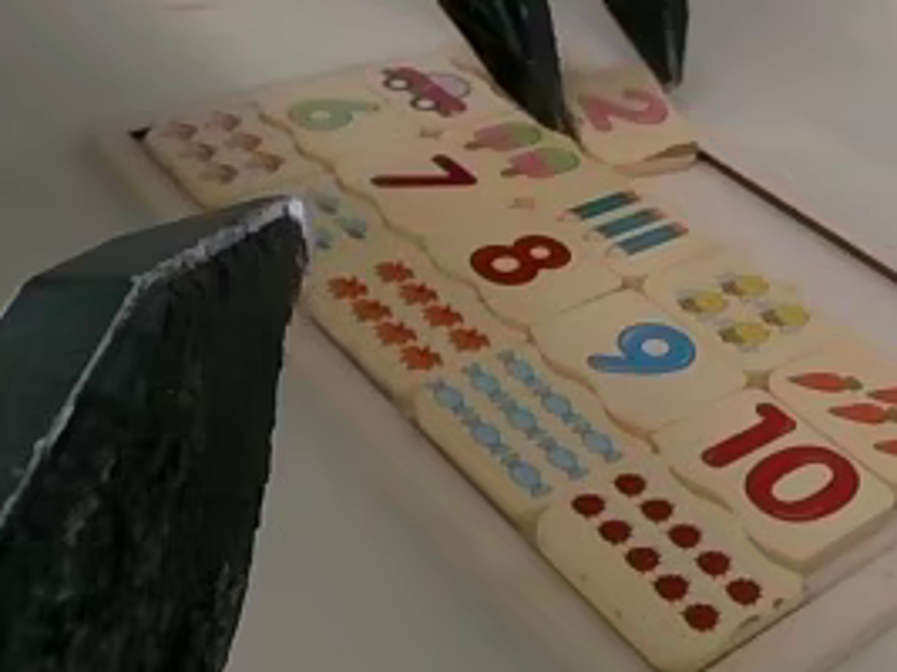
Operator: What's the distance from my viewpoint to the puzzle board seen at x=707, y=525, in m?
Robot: 0.217 m
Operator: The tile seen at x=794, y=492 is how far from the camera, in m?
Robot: 0.226 m
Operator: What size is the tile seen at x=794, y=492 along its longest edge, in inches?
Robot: 1.4 in
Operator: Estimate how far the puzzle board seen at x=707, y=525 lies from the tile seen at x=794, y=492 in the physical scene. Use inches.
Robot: 0.7 in
